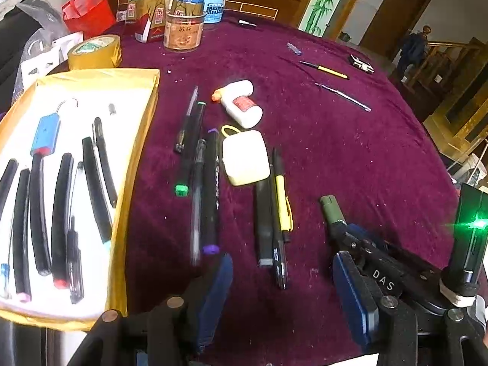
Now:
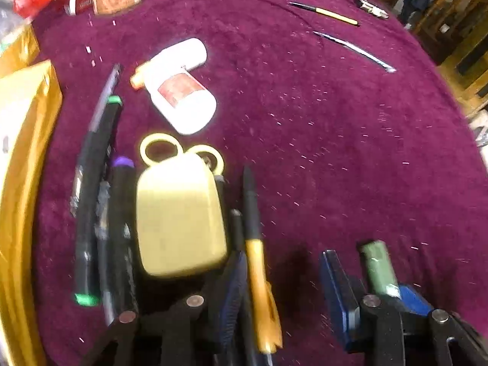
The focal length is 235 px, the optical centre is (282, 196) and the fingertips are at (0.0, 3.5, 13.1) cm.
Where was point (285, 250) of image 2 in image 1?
[295, 189]
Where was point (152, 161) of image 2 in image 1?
[227, 134]
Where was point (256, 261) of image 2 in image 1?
[281, 185]
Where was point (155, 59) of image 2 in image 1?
[227, 86]
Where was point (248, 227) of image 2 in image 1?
[277, 170]
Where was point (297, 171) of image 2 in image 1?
[302, 154]
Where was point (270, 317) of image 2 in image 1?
[287, 213]
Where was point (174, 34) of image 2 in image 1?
[228, 75]
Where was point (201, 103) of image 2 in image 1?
[256, 112]
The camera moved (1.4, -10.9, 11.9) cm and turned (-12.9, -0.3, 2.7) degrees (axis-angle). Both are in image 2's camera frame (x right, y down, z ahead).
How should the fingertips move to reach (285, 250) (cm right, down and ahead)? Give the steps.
Same point in image 1: (295, 189)
Lens distortion: small
Without the rotation = (295, 189) rotated by (12.9, 0.3, -2.7) degrees = (295, 134)
Parallax in y = 134 - 250 = -116 px
Pixels from centre = 134 - 196 = -62 px
Depth = (focal length * move down - pixels from centre * move ahead) / parallax = (235 * (-10.9) - (-62) * 11.9) / (-116) = (-2561.5 - (-737.8)) / (-116) = -1823.7 / (-116) = 15.7 cm
Right of the camera = (x - centre x) * depth / focal length = (285 - 282) * 15.7 / 235 = 0.2 cm
Down from the camera = (y - centre y) * depth / focal length = (250 - 196) * 15.7 / 235 = 3.6 cm
From the fingertips = (right, down, depth) - fingertips = (0.2, 3.6, 15.7) - (0.0, 3.5, 13.1) = (0.2, 0.1, 2.6) cm
Would closing now pinch that exact spot? no
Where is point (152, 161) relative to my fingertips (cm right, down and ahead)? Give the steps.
Same point in image 1: (227, 134)
Lens distortion: large, but it mostly cancels out here
Without the rotation = (227, 134) rotated by (12.9, 0.3, -2.7) degrees = (219, 76)
Parallax in y = 76 - 161 = -85 px
Pixels from centre = 76 - 196 = -120 px
Depth = (focal length * move down - pixels from centre * move ahead) / parallax = (235 * (-10.9) - (-120) * 11.9) / (-85) = (-2561.5 - (-1428)) / (-85) = -1133.5 / (-85) = 13.3 cm
Right of the camera ≈ -8.4 cm
Down from the camera ≈ -2.2 cm
From the fingertips = (right, down, depth) - fingertips = (-8.4, -2.2, 13.3) - (0.0, 3.5, 13.1) = (-8.4, -5.7, 0.2) cm
Would closing now pinch that exact spot? no
